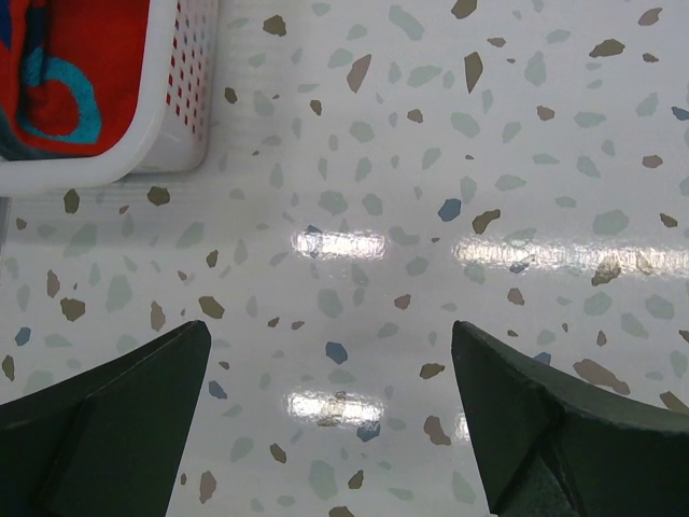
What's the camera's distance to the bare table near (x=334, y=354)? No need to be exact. 27 cm
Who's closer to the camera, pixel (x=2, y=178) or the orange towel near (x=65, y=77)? pixel (x=2, y=178)
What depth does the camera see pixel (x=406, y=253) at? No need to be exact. 26 cm
